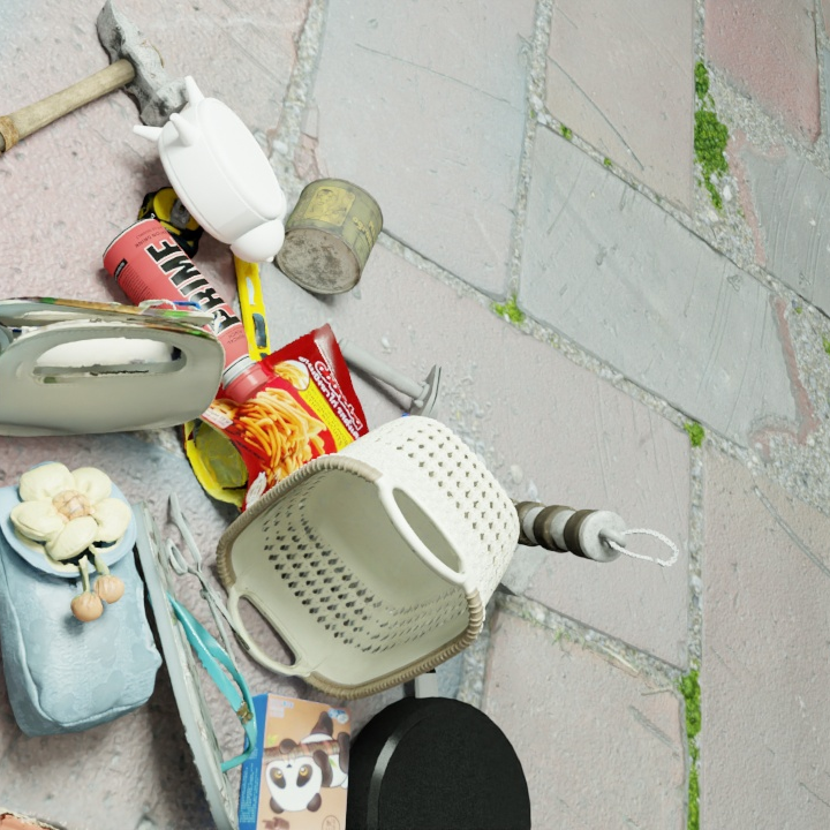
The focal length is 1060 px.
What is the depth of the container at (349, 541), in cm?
85.4
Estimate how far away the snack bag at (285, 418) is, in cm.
97.6
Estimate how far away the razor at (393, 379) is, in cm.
106.0
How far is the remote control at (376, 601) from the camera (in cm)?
99.8
